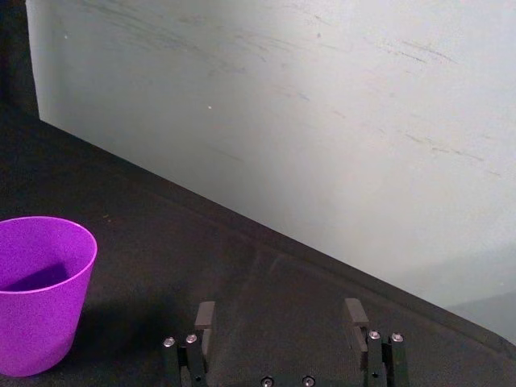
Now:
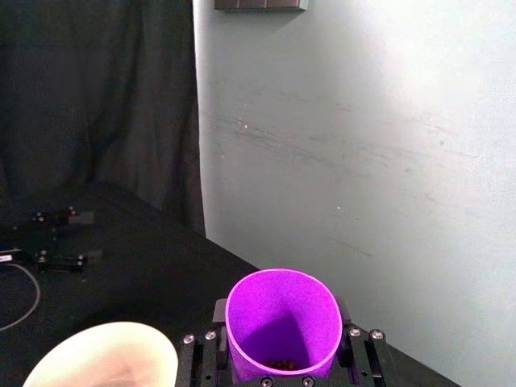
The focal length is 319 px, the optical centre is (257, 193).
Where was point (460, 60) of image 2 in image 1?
out of view
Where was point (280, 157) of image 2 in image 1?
[143, 42]
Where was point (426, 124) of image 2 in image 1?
[306, 12]
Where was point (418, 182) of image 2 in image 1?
[292, 78]
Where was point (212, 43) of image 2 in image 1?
out of view
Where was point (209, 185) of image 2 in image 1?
[47, 78]
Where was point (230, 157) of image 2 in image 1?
[77, 39]
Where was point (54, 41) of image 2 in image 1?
out of view
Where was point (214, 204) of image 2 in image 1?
[56, 104]
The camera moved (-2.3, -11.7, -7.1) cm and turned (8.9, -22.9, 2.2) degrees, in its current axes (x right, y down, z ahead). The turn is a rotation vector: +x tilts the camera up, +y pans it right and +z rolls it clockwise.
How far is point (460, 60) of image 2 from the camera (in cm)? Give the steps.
Match in image 1: out of view, so can't triangulate
Depth ~ 55.7 cm
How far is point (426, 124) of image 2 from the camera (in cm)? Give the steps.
Match in image 1: (306, 12)
Lens distortion: small
Corrected for the turn = (306, 12) rotated by (-8.9, 22.9, -2.2) degrees = (436, 48)
Parallax in y = 48 - 124 = -76 px
Pixels from centre = 48 - 193 = -145 px
Depth = (focal length * move down - pixels from centre * move ahead) / parallax = (319 * (-11.7) - (-145) * (-7.1)) / (-76) = (-3732.3 - 1029.5) / (-76) = -4761.8 / (-76) = 62.7 cm
